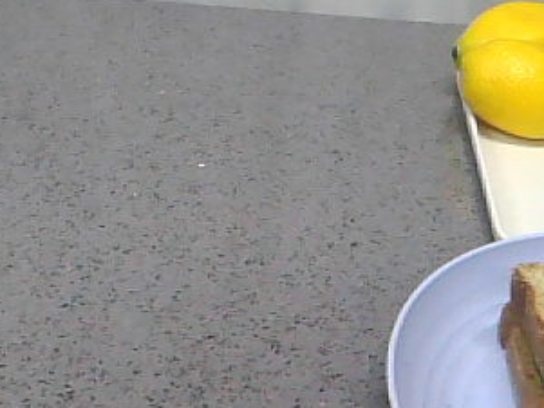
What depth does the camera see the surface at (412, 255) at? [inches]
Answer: 17.3 inches
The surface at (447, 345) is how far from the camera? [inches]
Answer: 14.3 inches
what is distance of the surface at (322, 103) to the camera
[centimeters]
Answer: 58.8 centimeters
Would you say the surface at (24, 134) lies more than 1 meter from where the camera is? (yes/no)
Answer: no
